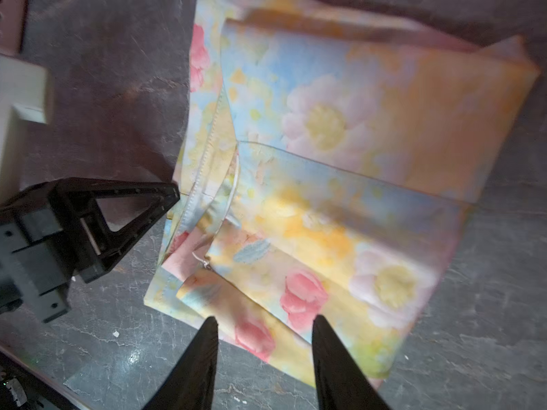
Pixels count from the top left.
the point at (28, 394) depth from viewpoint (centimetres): 30.1
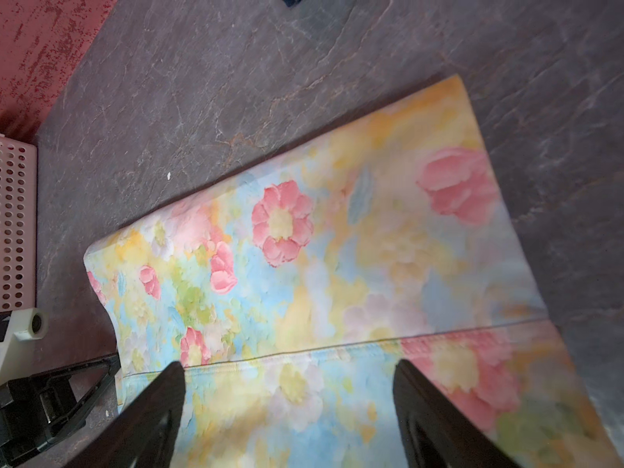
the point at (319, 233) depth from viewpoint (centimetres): 17.2
